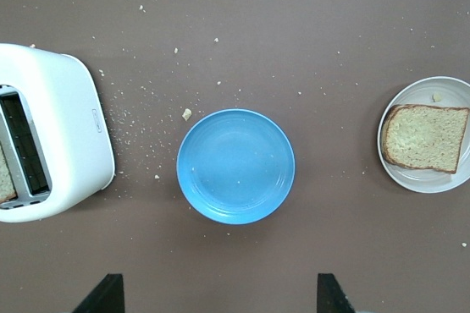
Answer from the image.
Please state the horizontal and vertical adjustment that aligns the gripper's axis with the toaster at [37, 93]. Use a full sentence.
In the tool frame, pointing the fingers straight at the toaster at [37, 93] calls for a shift of 23.7 centimeters left and 11.8 centimeters up.

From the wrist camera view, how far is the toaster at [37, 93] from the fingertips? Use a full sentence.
Distance from the claw tips to the toaster at [37, 93] is estimated at 35.6 centimeters.

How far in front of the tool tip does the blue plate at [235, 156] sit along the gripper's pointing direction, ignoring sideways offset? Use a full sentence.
The gripper's remaining advance to be level with the blue plate at [235, 156] is 40.4 centimeters.

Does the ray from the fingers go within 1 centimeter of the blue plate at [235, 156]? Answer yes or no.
no

